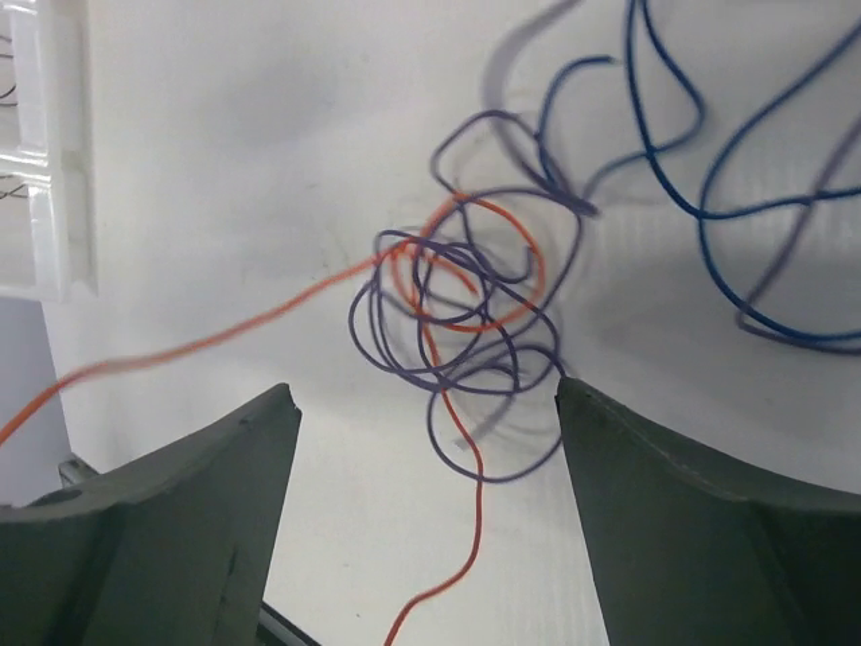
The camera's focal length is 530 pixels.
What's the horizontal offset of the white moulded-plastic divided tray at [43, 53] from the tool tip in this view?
About 276 mm to the left, I think.
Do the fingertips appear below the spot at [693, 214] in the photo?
Yes.
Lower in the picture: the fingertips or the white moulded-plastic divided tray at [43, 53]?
The fingertips are lower in the picture.
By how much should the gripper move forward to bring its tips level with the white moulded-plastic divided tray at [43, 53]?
307 mm along the approach axis.
